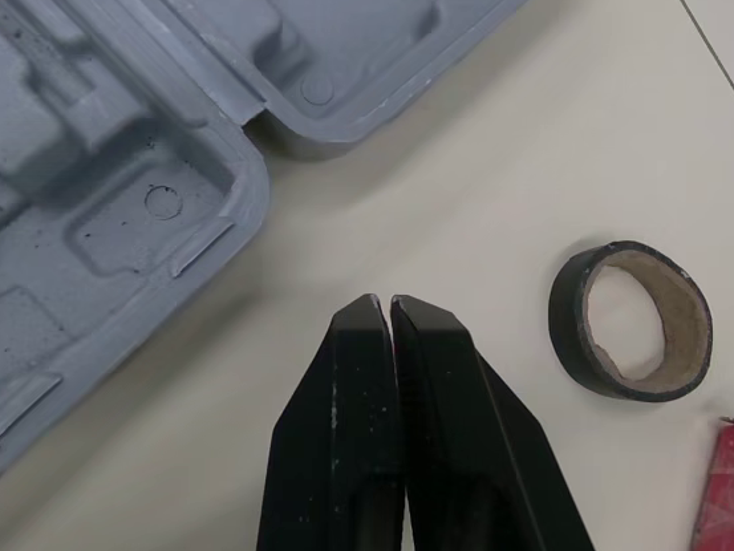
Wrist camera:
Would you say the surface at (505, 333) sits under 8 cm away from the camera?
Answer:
No
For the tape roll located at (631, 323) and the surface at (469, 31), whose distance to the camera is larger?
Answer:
tape roll located at (631, 323)
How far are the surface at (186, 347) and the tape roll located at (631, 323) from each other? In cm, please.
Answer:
12
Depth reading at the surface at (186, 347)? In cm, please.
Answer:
11
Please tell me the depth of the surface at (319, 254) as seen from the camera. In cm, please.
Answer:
13
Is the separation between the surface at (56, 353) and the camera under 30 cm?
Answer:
Yes
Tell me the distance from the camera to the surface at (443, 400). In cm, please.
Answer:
7
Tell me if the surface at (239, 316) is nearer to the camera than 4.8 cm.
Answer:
No
